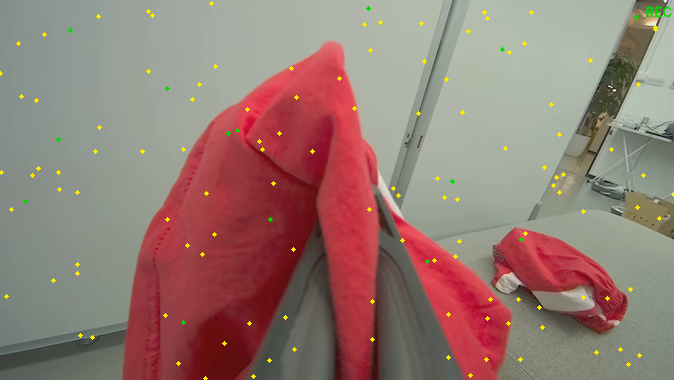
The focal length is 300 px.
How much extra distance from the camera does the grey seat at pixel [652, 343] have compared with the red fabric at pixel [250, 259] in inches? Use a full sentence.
The grey seat at pixel [652, 343] is farther from the camera than the red fabric at pixel [250, 259] by 12.0 inches.

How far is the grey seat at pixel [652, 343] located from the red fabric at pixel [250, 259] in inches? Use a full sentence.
The direct distance between the grey seat at pixel [652, 343] and the red fabric at pixel [250, 259] works out to 24.2 inches.

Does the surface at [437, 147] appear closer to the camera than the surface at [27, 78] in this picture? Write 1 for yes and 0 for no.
0

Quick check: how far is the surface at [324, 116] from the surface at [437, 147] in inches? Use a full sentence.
The distance from the surface at [324, 116] to the surface at [437, 147] is 31.6 inches.

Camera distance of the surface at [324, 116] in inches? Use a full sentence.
The surface at [324, 116] lies at roughly 3.2 inches from the camera.

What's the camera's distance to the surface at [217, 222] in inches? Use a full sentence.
The surface at [217, 222] has a depth from the camera of 3.7 inches.

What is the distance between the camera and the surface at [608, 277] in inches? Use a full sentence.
Relative to the camera, the surface at [608, 277] sits at a depth of 15.4 inches.

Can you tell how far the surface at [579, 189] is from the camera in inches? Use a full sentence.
The camera's distance to the surface at [579, 189] comes out to 121.5 inches.

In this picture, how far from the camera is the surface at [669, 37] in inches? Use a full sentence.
Seen from the camera, the surface at [669, 37] lies at a depth of 102.4 inches.

